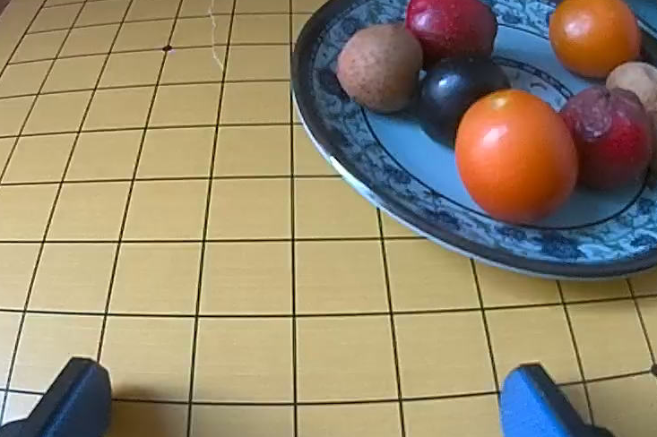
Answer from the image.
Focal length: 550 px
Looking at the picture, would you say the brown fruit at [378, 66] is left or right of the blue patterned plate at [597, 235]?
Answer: Left
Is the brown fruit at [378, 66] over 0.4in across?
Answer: Yes
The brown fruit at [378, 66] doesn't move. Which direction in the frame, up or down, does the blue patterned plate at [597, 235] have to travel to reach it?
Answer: Up
